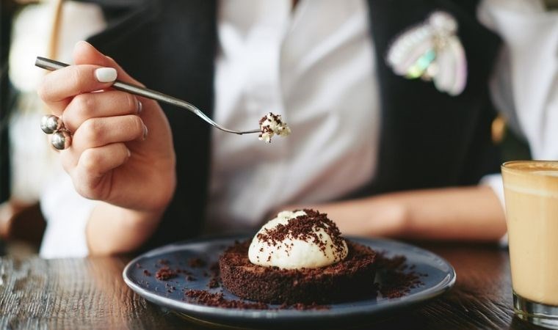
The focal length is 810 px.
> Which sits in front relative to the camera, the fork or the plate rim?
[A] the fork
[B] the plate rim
B
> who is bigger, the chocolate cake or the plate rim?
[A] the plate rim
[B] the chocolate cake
A
